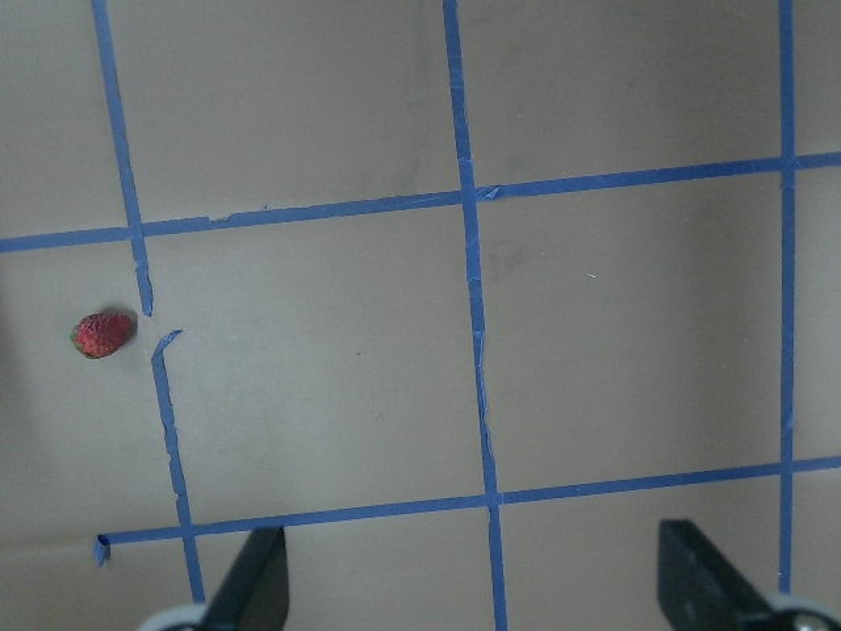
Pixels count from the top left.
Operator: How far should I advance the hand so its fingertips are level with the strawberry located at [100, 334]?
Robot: Around 10.7 inches forward.
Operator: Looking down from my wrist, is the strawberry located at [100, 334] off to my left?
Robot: Yes
